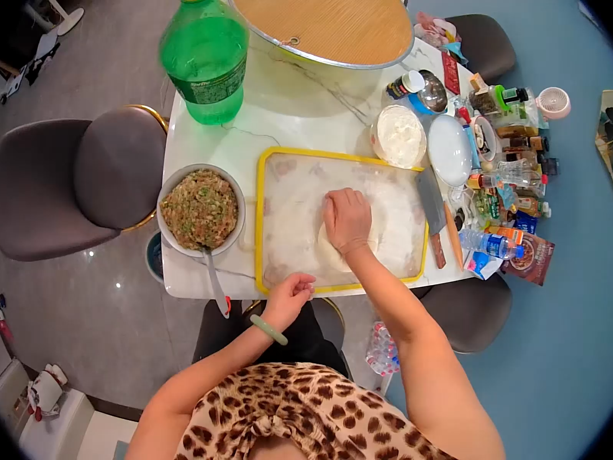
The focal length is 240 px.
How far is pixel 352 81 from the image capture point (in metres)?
0.463

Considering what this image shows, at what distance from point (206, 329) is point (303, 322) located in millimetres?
354

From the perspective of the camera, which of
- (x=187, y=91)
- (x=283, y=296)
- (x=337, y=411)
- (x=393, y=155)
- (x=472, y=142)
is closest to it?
(x=337, y=411)

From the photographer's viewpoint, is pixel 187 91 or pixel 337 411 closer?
pixel 337 411

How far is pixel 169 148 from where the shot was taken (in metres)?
0.389

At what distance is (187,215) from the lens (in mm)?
324

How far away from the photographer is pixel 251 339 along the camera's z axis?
32.5cm

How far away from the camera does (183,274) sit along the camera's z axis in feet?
1.392

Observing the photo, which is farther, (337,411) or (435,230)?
(435,230)

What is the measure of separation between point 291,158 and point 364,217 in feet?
0.596

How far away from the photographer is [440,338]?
0.856 ft

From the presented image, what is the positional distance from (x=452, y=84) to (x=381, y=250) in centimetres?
59.7

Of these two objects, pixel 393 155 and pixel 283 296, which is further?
pixel 393 155

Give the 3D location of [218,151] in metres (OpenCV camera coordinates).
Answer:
(-0.168, -0.151, 0.414)

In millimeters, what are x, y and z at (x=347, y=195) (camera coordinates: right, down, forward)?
(77, -65, 435)

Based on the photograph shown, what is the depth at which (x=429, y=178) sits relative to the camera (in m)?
0.540

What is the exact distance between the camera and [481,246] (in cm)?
54.7

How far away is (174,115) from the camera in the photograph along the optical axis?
0.382 m

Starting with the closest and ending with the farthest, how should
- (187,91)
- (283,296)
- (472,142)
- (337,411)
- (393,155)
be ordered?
(337,411)
(187,91)
(283,296)
(393,155)
(472,142)

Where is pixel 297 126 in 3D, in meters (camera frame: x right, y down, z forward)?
(-0.018, -0.214, 0.453)

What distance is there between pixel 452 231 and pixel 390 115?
0.400m

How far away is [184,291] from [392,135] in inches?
21.04

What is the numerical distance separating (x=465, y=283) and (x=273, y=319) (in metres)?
0.950
